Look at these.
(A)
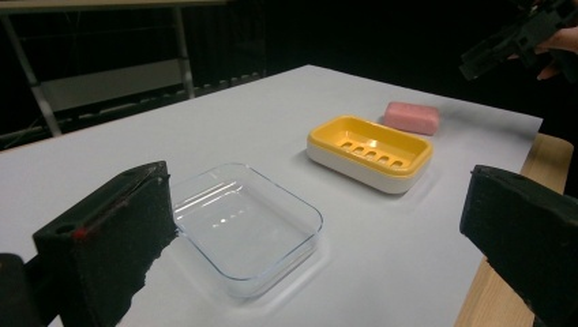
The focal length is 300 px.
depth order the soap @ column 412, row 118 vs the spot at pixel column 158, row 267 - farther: the soap @ column 412, row 118
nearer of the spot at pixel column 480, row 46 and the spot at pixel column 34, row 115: the spot at pixel column 480, row 46
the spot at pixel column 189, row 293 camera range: 22 cm
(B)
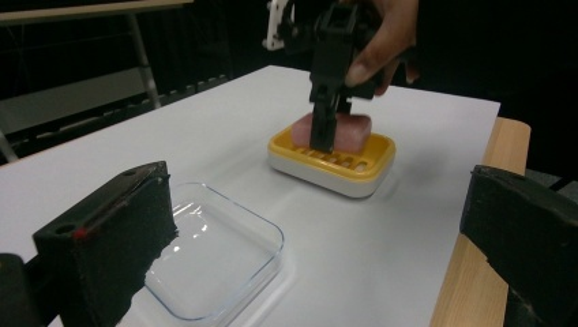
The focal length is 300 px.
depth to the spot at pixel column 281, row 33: 27 cm
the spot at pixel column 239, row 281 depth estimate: 23 cm
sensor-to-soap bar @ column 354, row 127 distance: 30 cm
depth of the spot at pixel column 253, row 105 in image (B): 54 cm
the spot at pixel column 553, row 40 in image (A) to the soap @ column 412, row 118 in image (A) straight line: 18 cm
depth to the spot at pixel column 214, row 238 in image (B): 27 cm
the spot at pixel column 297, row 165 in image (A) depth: 37 cm
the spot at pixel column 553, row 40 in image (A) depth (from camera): 36 cm
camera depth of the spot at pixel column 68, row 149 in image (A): 39 cm
